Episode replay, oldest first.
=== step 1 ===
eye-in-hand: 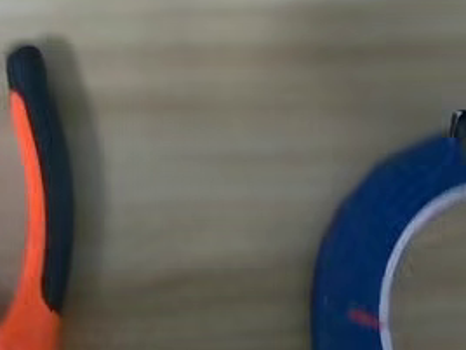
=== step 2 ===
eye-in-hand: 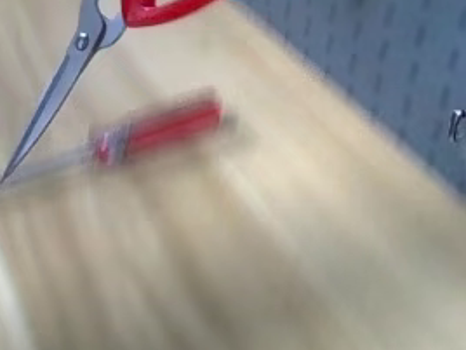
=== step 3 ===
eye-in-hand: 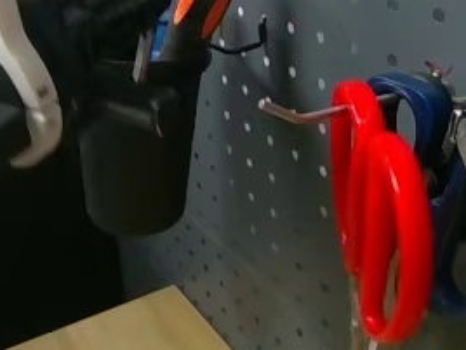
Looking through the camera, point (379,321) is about 25.0 cm away.
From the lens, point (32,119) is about 25.2 cm away.
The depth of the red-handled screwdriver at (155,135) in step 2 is 40.9 cm.
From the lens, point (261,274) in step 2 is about 35.4 cm away.
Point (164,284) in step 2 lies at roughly 35.1 cm from the camera.
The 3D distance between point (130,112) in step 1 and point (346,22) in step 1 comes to 7.6 cm.
